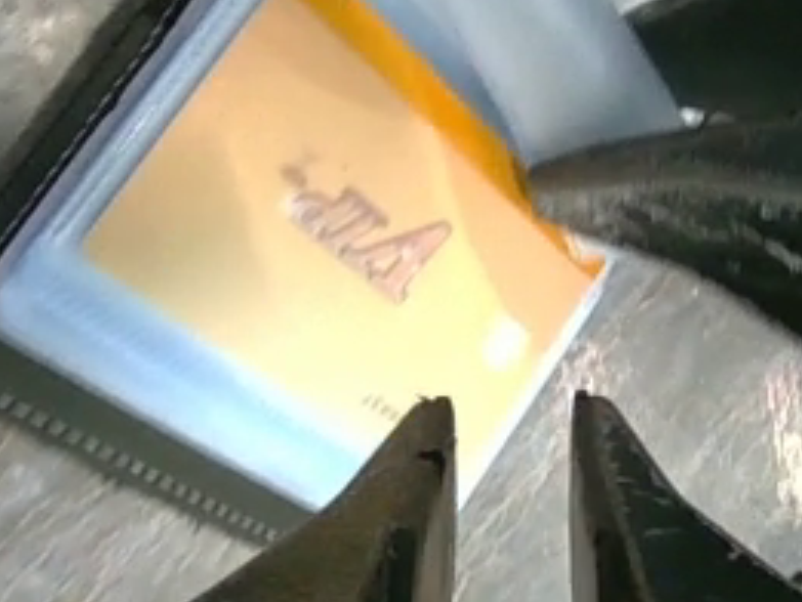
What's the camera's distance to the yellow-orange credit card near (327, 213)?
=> 186 mm
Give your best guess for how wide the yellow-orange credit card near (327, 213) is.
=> 54 mm
